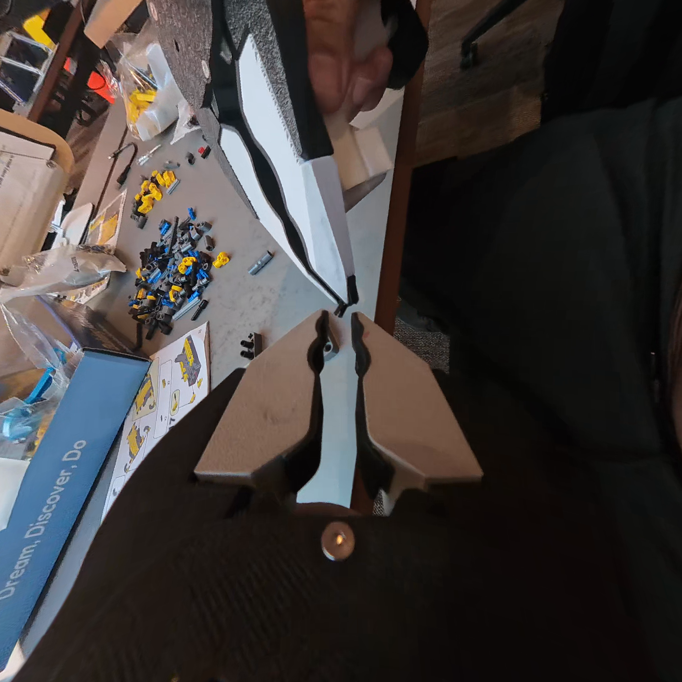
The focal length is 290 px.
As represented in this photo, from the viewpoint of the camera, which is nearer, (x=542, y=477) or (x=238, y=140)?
(x=238, y=140)

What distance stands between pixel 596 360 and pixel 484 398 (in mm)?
90

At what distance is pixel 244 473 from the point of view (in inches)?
2.53

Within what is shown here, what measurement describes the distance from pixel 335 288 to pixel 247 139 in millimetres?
78

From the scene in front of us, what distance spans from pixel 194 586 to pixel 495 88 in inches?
52.76

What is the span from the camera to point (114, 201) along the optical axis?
1.598 feet

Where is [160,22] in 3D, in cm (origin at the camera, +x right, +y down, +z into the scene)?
(-7.9, -13.9, 12.5)

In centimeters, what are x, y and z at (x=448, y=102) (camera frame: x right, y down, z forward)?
(38.0, -84.3, 101.1)

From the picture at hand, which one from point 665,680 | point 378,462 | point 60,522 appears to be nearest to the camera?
point 378,462

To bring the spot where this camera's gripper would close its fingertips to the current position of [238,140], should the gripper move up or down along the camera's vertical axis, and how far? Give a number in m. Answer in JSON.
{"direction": "up", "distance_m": 0.077}

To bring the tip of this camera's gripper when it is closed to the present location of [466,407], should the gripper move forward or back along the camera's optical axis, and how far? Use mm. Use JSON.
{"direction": "back", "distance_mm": 71}

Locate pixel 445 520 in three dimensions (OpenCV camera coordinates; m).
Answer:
(0.021, 0.036, 0.057)

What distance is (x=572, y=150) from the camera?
0.677ft

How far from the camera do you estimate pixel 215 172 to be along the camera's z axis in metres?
0.328

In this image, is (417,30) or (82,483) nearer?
(417,30)

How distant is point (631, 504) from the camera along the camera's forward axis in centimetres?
17.5

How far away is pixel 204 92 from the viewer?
0.417ft

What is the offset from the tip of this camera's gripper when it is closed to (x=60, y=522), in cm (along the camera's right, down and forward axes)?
(-26.2, 18.5, 11.5)

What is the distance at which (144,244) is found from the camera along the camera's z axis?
1.237 feet

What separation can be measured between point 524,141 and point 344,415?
0.260 metres

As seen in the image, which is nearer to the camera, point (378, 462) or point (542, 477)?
point (378, 462)

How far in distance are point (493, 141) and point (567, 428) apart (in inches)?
40.07

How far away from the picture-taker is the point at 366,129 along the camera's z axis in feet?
0.434

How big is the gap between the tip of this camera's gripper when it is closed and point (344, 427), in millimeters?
67

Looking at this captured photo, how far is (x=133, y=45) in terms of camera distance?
0.413m

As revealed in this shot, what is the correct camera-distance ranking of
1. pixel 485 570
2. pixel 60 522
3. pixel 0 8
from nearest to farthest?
pixel 485 570, pixel 0 8, pixel 60 522

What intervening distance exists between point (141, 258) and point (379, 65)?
0.347m
